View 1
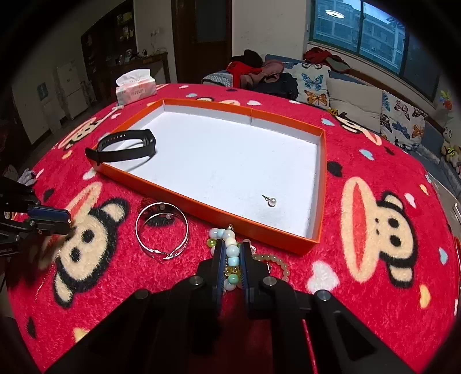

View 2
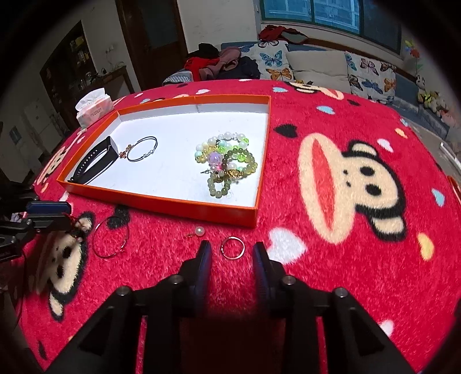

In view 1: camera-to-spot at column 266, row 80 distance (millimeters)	1215
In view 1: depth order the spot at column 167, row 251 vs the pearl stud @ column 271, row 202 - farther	pearl stud @ column 271, row 202
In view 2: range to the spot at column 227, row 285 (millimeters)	115
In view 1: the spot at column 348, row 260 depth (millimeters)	134
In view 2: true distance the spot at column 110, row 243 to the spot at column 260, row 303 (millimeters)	145
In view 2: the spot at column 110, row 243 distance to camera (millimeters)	140
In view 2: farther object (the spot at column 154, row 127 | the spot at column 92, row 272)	spot at column 154, row 127
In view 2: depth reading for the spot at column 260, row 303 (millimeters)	105
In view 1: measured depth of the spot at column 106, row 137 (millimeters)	189
